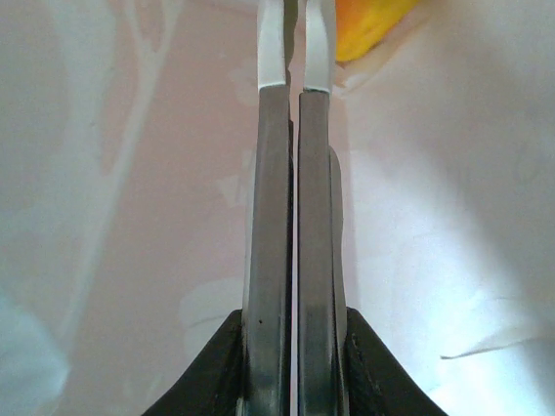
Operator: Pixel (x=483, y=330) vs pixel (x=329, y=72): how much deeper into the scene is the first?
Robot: 7.7 centimeters.
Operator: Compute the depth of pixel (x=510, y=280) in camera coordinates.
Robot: 16.7 centimeters.
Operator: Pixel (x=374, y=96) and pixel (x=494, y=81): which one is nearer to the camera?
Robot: Pixel (x=494, y=81).
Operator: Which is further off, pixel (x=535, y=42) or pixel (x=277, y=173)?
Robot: Pixel (x=535, y=42).
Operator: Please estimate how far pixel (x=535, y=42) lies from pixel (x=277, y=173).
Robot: 16.0 centimeters.
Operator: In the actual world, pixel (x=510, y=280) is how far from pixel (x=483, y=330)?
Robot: 2.6 centimeters.
